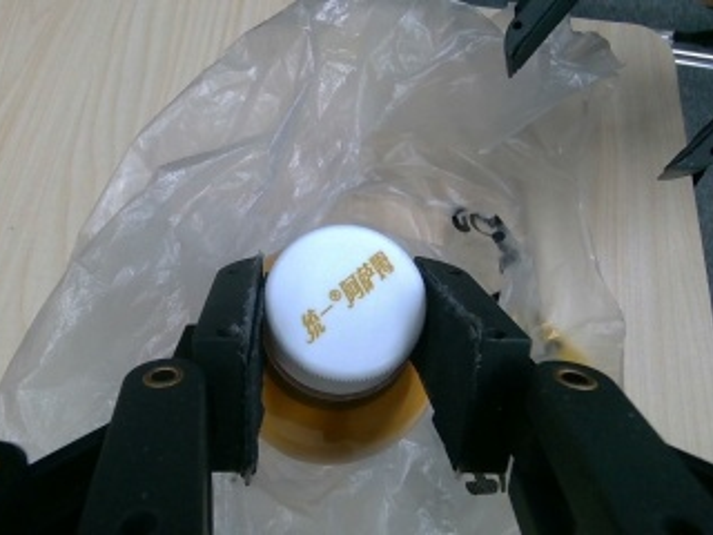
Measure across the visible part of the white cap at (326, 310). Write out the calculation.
Actual span ≈ 3.0 cm
Edges: (266, 310), (424, 310)
Span in the image = 424 - 266 = 158 px
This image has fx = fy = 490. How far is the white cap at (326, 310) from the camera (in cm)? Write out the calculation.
Distance from the camera = focal length · actual span / span in the image = 490 · 3.0 / 158 = 9.3 cm
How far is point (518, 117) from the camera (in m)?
0.219
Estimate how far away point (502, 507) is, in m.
0.179
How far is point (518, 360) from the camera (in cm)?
7.3
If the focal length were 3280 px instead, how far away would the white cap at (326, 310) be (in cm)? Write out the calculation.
Distance from the camera = focal length · actual span / span in the image = 3280 · 3.0 / 158 = 62.3 cm
